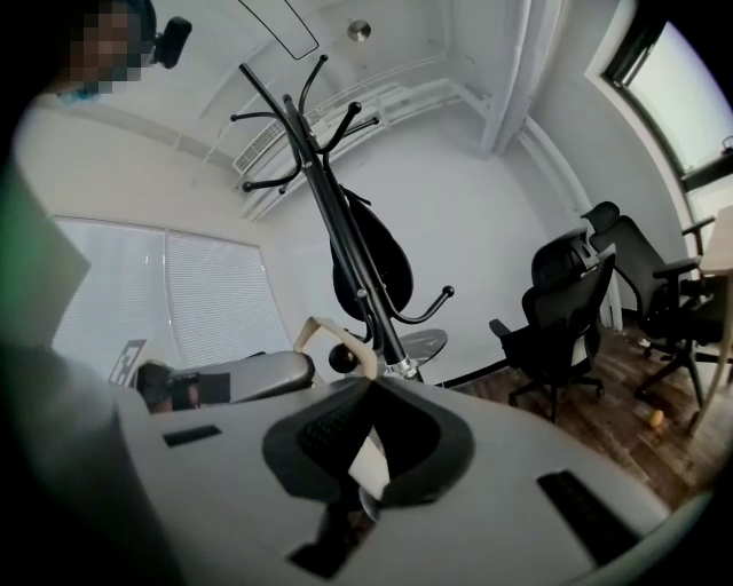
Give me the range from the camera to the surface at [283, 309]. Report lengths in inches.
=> 75.0in.
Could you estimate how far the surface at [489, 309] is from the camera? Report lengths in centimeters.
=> 137.5cm.
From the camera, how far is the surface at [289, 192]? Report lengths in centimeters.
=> 176.8cm.
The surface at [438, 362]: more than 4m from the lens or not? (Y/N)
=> N.
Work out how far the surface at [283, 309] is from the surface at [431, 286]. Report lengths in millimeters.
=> 1648mm.
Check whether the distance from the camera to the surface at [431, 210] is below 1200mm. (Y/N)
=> N.
